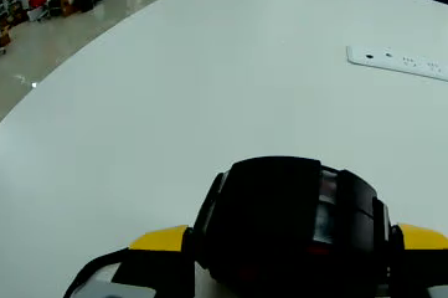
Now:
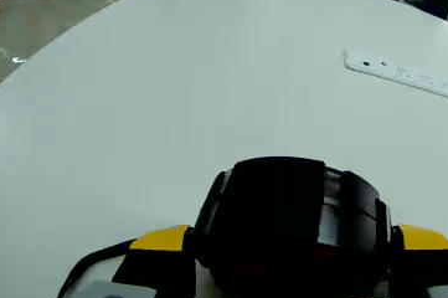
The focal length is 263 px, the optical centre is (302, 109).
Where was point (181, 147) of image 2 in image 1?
[184, 152]
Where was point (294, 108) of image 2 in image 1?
[296, 107]
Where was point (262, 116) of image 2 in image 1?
[263, 117]
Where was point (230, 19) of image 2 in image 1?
[234, 26]
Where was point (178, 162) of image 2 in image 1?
[180, 166]
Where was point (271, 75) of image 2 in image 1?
[273, 76]
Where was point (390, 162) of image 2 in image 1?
[395, 154]
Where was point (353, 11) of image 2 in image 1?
[359, 7]
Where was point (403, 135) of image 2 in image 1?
[411, 126]
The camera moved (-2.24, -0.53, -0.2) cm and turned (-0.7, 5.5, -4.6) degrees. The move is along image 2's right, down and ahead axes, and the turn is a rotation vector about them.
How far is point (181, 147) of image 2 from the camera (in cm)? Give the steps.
Same point in image 1: (184, 152)
Lens distortion: too large to triangulate
Depth by eye ≈ 18.9 cm
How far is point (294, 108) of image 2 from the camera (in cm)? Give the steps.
Same point in image 1: (296, 107)
Lens distortion: small
With the camera's turn undone = (296, 107) rotated by (0.7, -5.5, 4.6) degrees = (271, 102)
Parallax in x = 271 − 294 = -23 px
Pixels from centre = 271 − 302 = -31 px
Depth = (focal length × move right − pixels from centre × move ahead) ÷ parallax = (263 × (-2.24) − (-31) × (-0.2)) ÷ (-23) = (-589.12 − 6.2) ÷ (-23) = -595.32 ÷ (-23) = 25.9 cm
